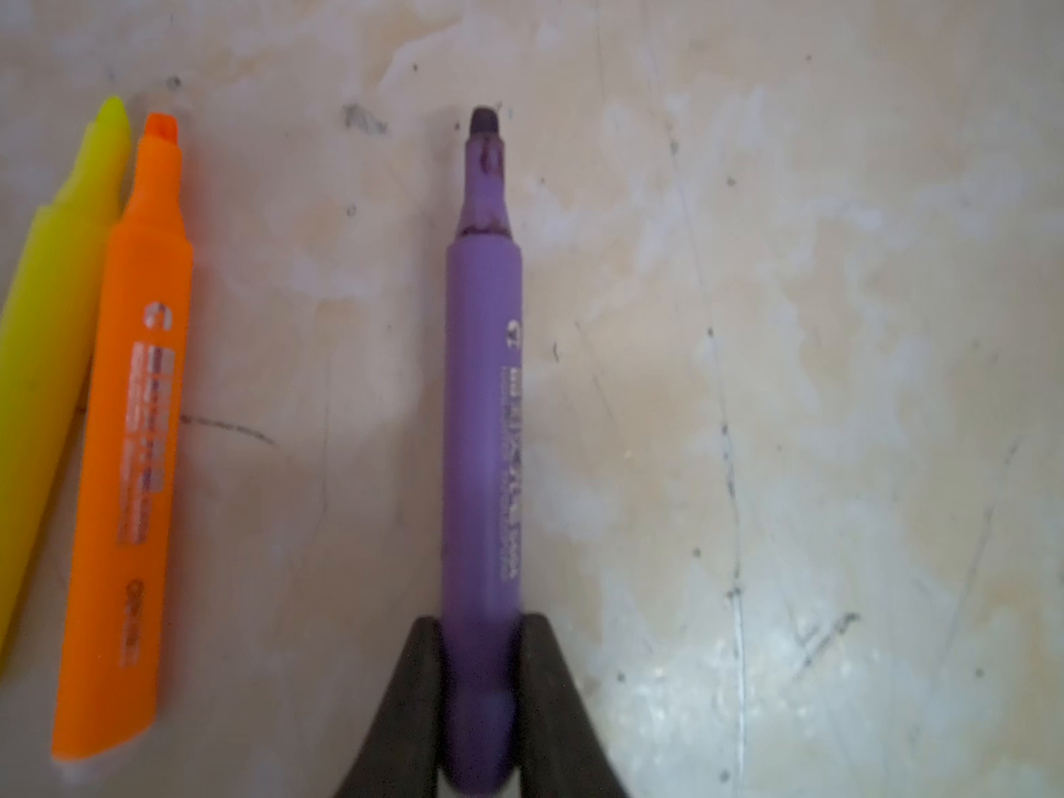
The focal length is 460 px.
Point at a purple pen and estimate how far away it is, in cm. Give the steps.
Position in the image: (476, 578)
Endpoints: (444, 450), (520, 451)
Span in the image = √((520 − 444)² + (451 − 450)²) = 76 px
Actual span ≈ 1.4 cm
Distance = focal length × actual span / span in the image = 460 × 1.4 / 76 = 8.5 cm
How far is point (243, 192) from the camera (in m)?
0.106
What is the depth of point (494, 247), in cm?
8.6
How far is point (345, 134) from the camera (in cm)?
10.8
